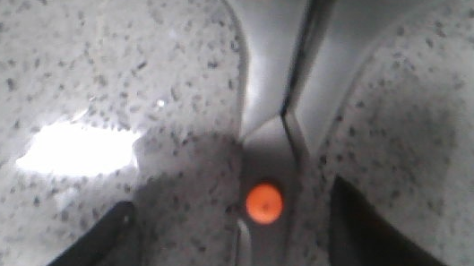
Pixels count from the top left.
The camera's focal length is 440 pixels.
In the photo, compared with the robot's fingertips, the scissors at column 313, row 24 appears higher.
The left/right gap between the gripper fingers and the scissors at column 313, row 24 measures 1.9 cm right.
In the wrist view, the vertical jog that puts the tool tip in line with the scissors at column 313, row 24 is 5.1 cm up.
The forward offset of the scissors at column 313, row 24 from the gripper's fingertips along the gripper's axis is 2.0 cm.
